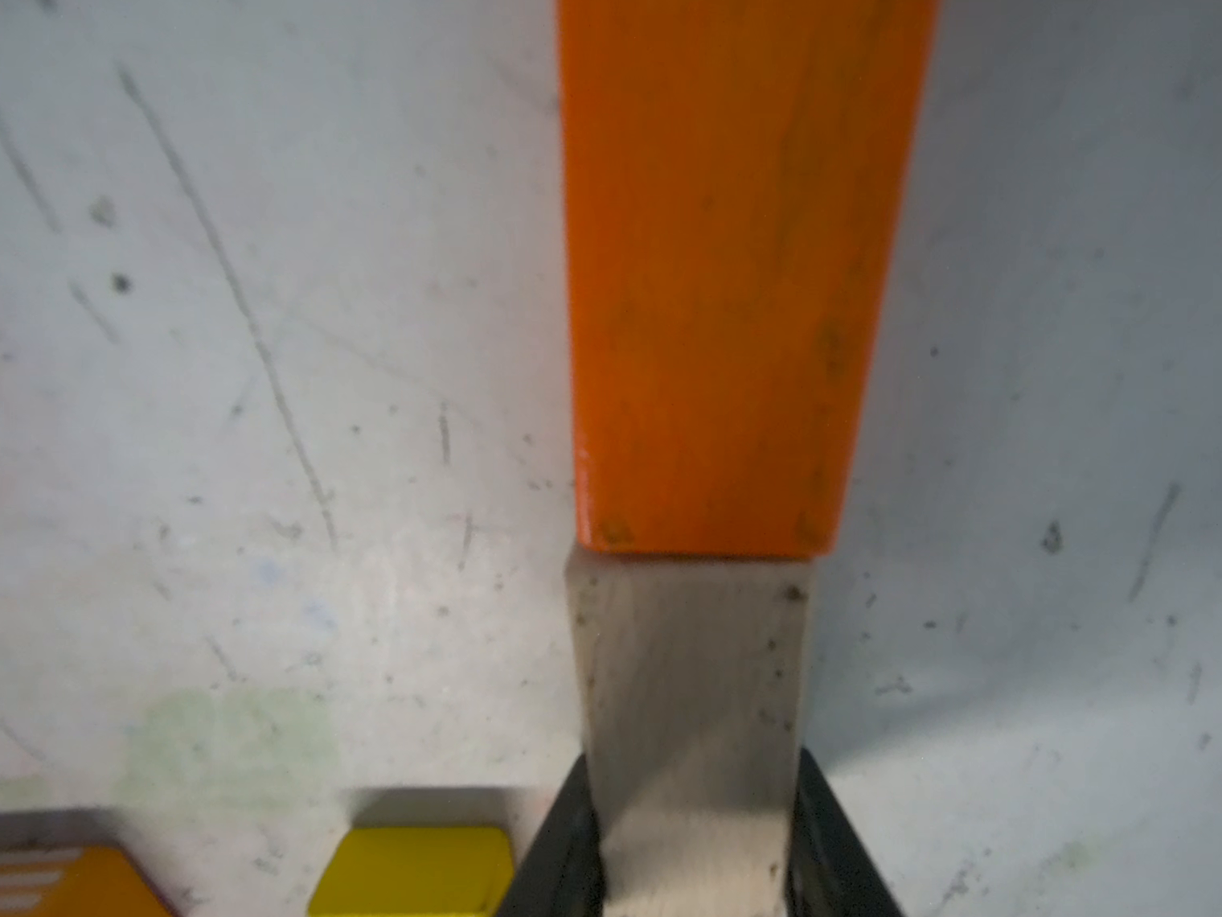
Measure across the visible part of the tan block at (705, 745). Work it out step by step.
Real span ≈ 2.8 cm
Endpoints: (582, 737), (798, 751)
Span in pixels = √((798 - 582)² + (751 - 737)²) = 216 px
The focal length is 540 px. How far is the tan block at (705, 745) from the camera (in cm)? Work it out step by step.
Distance = focal length × real span / span in pixels = 540 × 2.8 / 216 = 7.0 cm
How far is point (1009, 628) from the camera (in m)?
0.083
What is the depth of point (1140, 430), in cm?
6.9
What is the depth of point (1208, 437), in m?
0.070
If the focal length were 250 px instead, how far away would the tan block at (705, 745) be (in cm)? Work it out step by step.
Distance = focal length × real span / span in pixels = 250 × 2.8 / 216 = 3.2 cm
